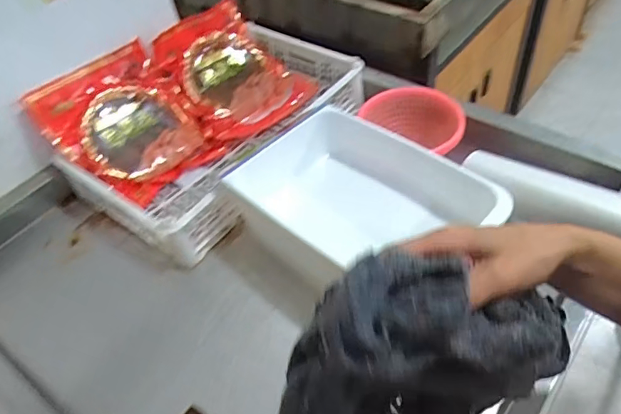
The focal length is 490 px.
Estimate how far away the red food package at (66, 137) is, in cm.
78.4
